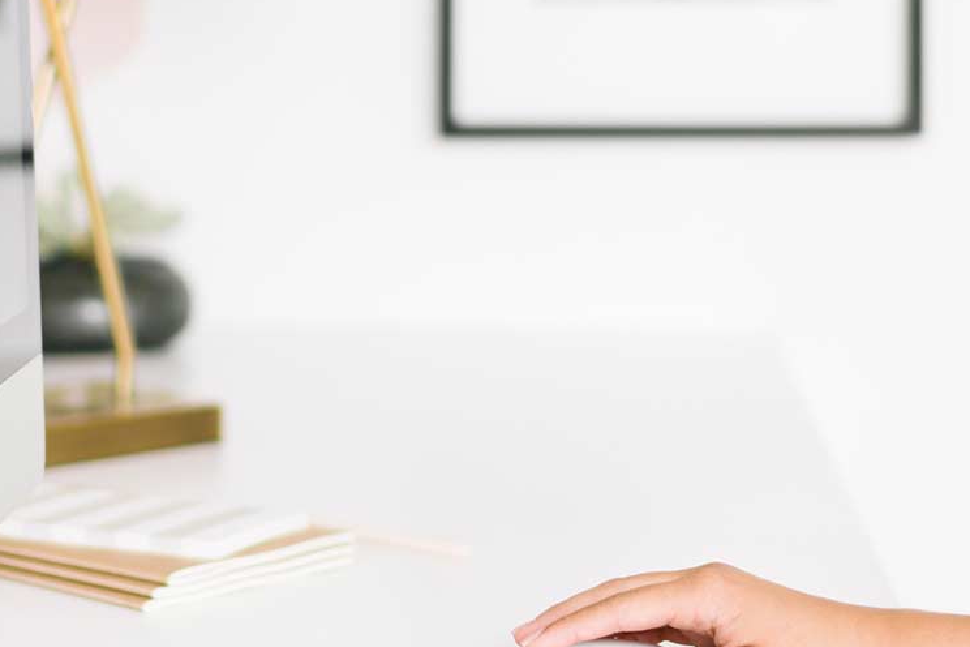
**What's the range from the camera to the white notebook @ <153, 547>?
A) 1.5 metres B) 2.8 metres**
A

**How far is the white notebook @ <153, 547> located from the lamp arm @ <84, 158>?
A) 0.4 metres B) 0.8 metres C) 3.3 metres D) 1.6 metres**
A

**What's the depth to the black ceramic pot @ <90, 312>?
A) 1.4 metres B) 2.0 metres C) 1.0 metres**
B

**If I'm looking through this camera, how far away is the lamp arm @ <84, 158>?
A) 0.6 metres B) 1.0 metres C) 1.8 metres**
C

